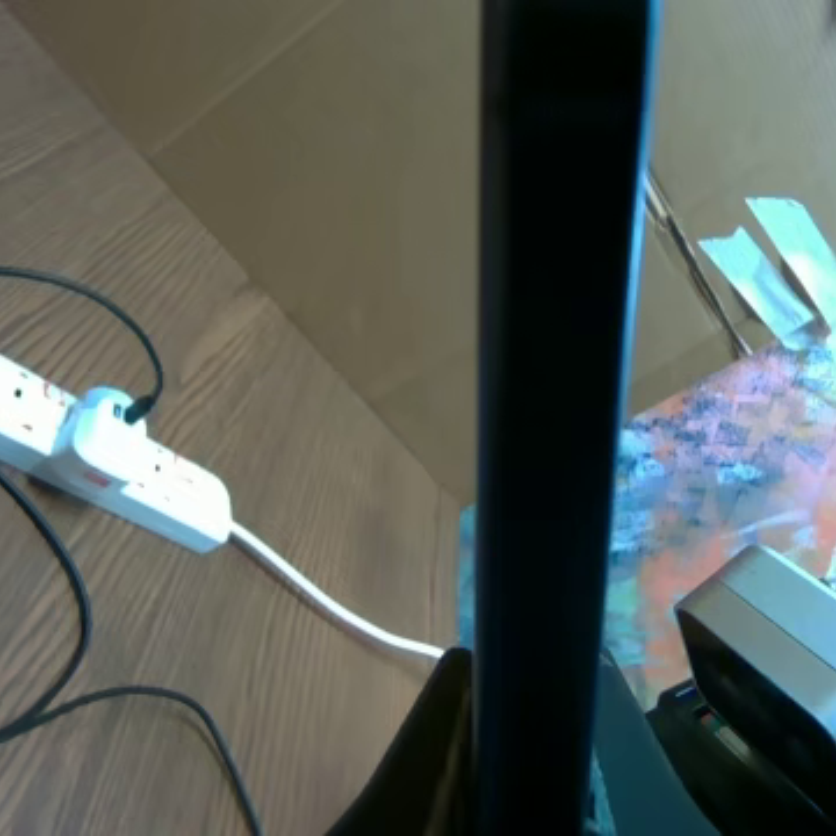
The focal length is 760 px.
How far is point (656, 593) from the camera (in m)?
1.233
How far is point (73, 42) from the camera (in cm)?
76.0
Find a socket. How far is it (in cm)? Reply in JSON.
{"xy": [61, 437], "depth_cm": 48.2}
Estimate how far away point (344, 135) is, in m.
0.816
